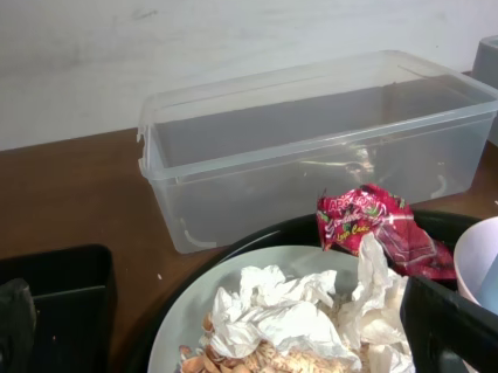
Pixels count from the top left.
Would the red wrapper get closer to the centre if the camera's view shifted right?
Yes.
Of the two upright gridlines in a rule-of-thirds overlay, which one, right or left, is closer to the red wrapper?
Right.
